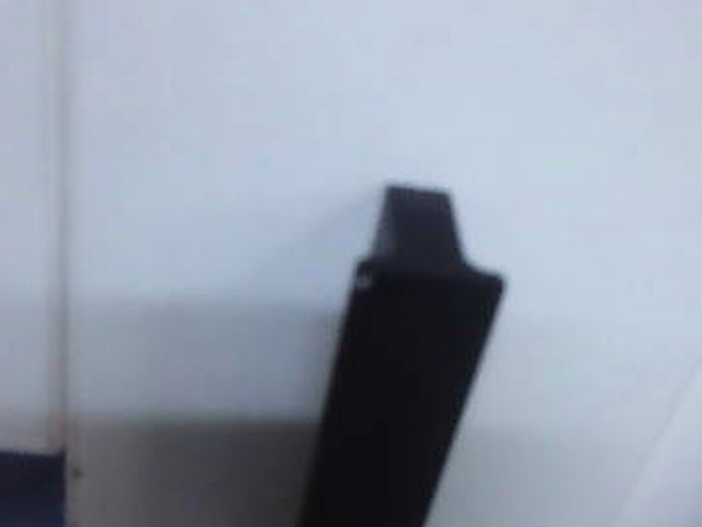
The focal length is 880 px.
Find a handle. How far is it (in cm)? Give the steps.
Pixel: (398, 444)
Edges: (316, 439), (438, 479)
Span in the image = sqrt((438 - 316)^2 + (479 - 439)^2) = 128 px
Real span ≈ 1.3 cm
Depth = focal length * real span / span in the image = 880 * 1.3 / 128 = 8.9 cm
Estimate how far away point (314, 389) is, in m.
0.10
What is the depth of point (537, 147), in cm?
8.8
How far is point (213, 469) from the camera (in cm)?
10.9
